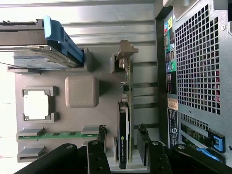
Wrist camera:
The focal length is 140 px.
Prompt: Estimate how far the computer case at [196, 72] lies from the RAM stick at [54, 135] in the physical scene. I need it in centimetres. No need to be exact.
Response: 24 cm.

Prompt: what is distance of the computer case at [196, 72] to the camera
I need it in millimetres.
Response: 169 mm.

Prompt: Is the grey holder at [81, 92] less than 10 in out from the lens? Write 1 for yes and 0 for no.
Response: 1

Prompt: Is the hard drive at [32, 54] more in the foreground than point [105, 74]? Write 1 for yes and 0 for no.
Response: 1

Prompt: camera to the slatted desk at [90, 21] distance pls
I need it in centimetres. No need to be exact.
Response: 27 cm.

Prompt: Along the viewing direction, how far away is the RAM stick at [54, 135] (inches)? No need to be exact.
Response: 10 in.

